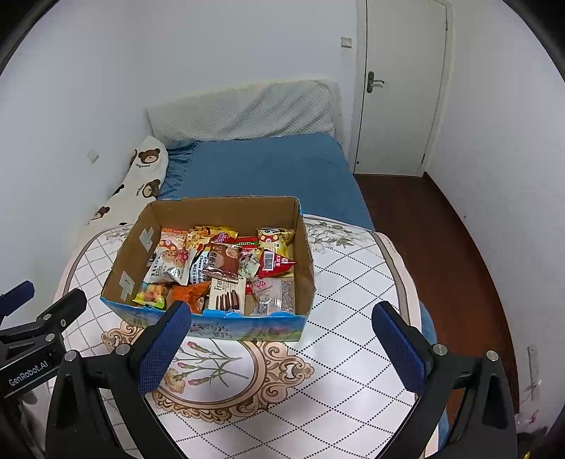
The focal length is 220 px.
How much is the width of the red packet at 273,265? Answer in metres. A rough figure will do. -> 0.05
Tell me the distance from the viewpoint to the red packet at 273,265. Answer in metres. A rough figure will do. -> 0.40
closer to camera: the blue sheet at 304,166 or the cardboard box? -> cardboard box
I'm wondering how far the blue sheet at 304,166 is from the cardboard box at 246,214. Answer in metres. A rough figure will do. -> 0.93
